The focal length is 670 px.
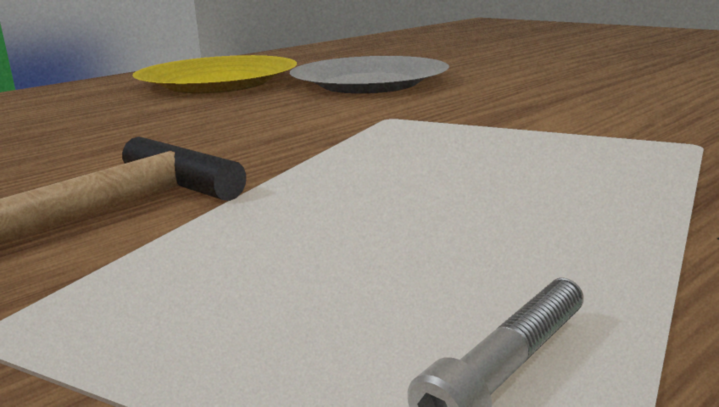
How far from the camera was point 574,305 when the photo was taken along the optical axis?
10.70 inches

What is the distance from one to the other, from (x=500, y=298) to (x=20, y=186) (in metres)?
0.371

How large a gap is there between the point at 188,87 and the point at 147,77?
83 millimetres

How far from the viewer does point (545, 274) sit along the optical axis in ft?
1.071

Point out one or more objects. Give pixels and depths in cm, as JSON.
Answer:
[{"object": "plate", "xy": [369, 73], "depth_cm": 85.5}, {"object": "bolt", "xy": [497, 352], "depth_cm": 23.2}, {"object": "hammer", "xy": [120, 186], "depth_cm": 42.6}]

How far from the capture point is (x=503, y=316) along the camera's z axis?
0.955 feet

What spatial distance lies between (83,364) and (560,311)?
191 millimetres

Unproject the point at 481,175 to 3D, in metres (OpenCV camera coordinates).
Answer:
(0.085, -0.019, 0.468)

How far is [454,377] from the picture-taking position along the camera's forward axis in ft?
0.694

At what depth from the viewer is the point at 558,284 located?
0.906 ft

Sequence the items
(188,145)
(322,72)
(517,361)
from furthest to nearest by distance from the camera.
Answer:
1. (322,72)
2. (188,145)
3. (517,361)

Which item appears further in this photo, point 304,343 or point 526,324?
point 304,343

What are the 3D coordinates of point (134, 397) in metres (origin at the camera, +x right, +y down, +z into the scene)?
(-0.083, 0.072, 0.248)

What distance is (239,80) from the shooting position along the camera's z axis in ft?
2.516

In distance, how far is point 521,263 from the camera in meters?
0.339

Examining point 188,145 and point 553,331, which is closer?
point 553,331

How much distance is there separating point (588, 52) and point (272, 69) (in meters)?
0.452

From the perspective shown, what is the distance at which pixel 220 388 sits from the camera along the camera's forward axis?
0.824 ft
